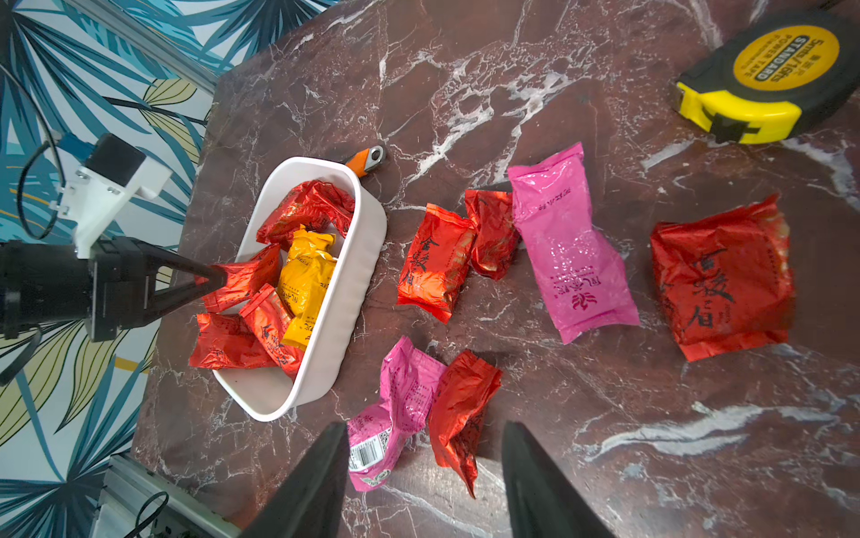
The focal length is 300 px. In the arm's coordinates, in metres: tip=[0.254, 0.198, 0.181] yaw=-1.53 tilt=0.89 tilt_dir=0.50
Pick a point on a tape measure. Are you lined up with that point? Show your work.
Tape measure: at (777, 79)
Where the gripper would land if it went straight down: (527, 396)
Gap right in the picture ≈ 0.165 m
Gap up in the picture ≈ 0.170 m
Picture right, in the arm's axes = (cos(yaw), sin(yaw)) = (cos(-1.53), sin(-1.53)) = (0.041, -0.999)
Picture up, in the arm's axes = (-sin(yaw), cos(yaw)) = (0.999, 0.041)
Move = gap right · picture right + gap up · picture up = 0.165 · (0.041, -0.999) + 0.170 · (0.999, 0.041) = (0.177, -0.158) m
New position = tip + move = (0.254, 0.198) + (0.177, -0.158) = (0.431, 0.040) m
Length of the move = √(0.177² + (-0.158)²) = 0.237 m
Lined up (within 0.02 m)? 0.237 ≥ 0.02, so no
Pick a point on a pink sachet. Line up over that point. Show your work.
Pink sachet: at (578, 264)
Where the gripper would land if it went straight down: (527, 396)
Gap right in the picture ≈ 0.048 m
Gap up in the picture ≈ 0.082 m
Picture right, in the arm's axes = (cos(yaw), sin(yaw)) = (cos(-1.53), sin(-1.53)) = (0.041, -0.999)
Picture up, in the arm's axes = (-sin(yaw), cos(yaw)) = (0.999, 0.041)
Move = gap right · picture right + gap up · picture up = 0.048 · (0.041, -0.999) + 0.082 · (0.999, 0.041) = (0.084, -0.045) m
New position = tip + move = (0.254, 0.198) + (0.084, -0.045) = (0.338, 0.153) m
Length of the move = √(0.084² + (-0.045)²) = 0.095 m
Lined up already (within 0.02 m)? 0.095 ≥ 0.02, so no
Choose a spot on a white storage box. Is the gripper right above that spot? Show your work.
White storage box: at (264, 391)
Where the gripper would land if it went straight down: (527, 396)
Gap right in the picture ≈ -0.270 m
Gap up in the picture ≈ -0.005 m
Picture right, in the arm's axes = (cos(yaw), sin(yaw)) = (cos(-1.53), sin(-1.53)) = (0.041, -0.999)
Picture up, in the arm's axes = (-sin(yaw), cos(yaw)) = (0.999, 0.041)
Move = gap right · picture right + gap up · picture up = -0.270 · (0.041, -0.999) + (-0.005) · (0.999, 0.041) = (-0.016, 0.270) m
New position = tip + move = (0.254, 0.198) + (-0.016, 0.270) = (0.238, 0.468) m
Length of the move = √((-0.016)² + 0.270²) = 0.270 m
Lined up (within 0.02 m)? 0.270 ≥ 0.02, so no
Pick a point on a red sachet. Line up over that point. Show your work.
Red sachet: at (721, 258)
Where the gripper would land if it went straight down: (527, 396)
Gap right in the picture ≈ 0.122 m
Gap up in the picture ≈ 0.077 m
Picture right, in the arm's axes = (cos(yaw), sin(yaw)) = (cos(-1.53), sin(-1.53)) = (0.041, -0.999)
Picture up, in the arm's axes = (-sin(yaw), cos(yaw)) = (0.999, 0.041)
Move = gap right · picture right + gap up · picture up = 0.122 · (0.041, -0.999) + 0.077 · (0.999, 0.041) = (0.082, -0.119) m
New position = tip + move = (0.254, 0.198) + (0.082, -0.119) = (0.336, 0.079) m
Length of the move = √(0.082² + (-0.119)²) = 0.145 m
Lined up already (within 0.02 m)? 0.145 ≥ 0.02, so no
